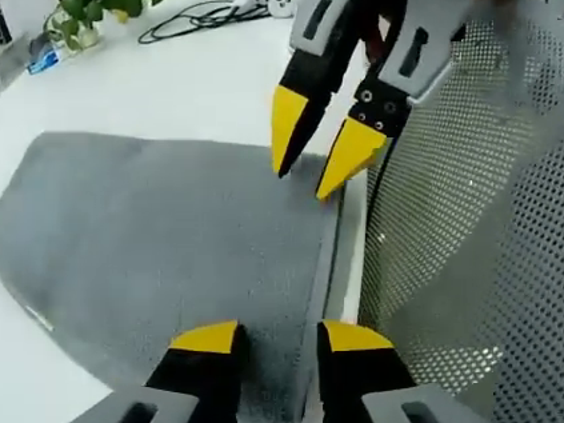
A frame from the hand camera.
Q: Looking at this photo, what's the depth of point (x=160, y=35)? (Unit: mm)
A: about 482 mm
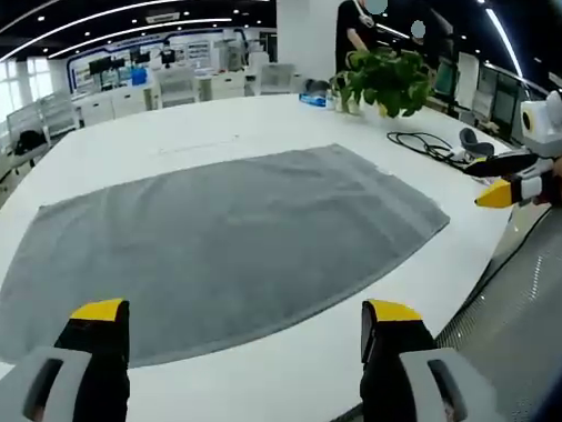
Q: Looking at this photo, what's the depth of point (x=164, y=351)? (Unit: mm)
A: about 164 mm
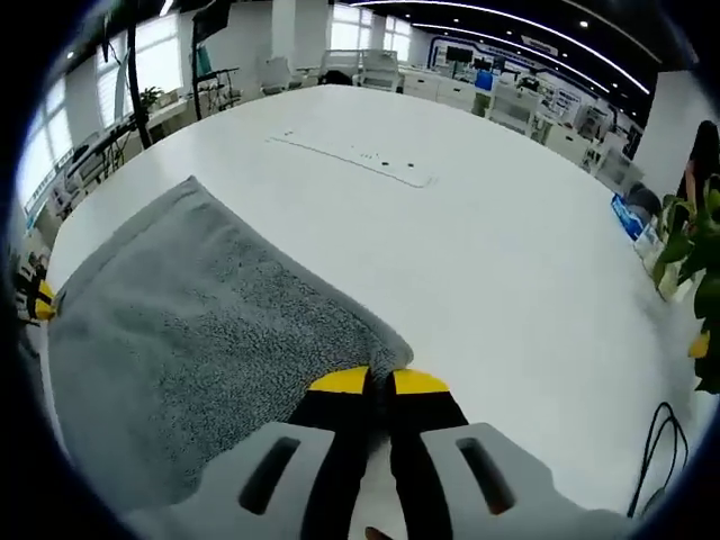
Q: Looking at this photo, what's the depth of point (x=507, y=260)? (Unit: mm)
A: about 197 mm
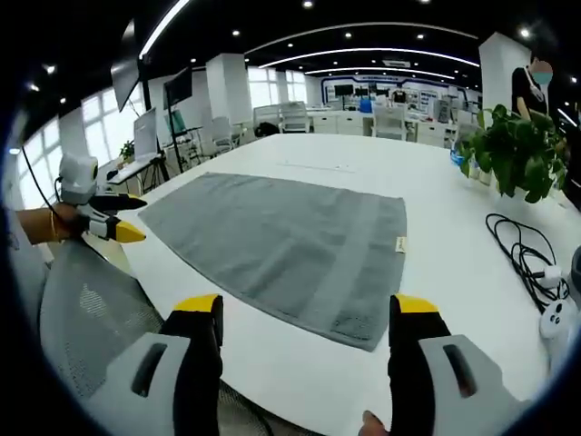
Q: Looking at this photo, what's the depth of point (x=327, y=100)? (Unit: mm)
A: about 6117 mm
